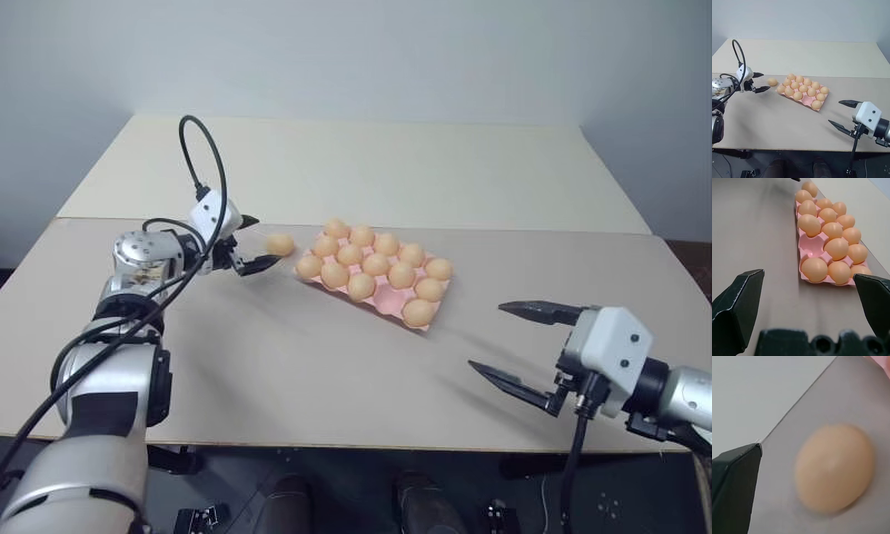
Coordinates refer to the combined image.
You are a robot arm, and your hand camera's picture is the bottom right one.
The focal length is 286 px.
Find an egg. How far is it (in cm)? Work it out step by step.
Position in the image: (834, 468)
Edge pixels: (835, 424), (835, 513)
Size in pixels = 513 - 424 = 89 px
Actual size ≈ 4.5 cm
Distance = focal length * actual size / size in pixels = 286 * 4.5 / 89 = 14.5 cm
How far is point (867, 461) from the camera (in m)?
0.142
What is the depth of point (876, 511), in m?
0.146
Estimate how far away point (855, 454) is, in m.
0.138
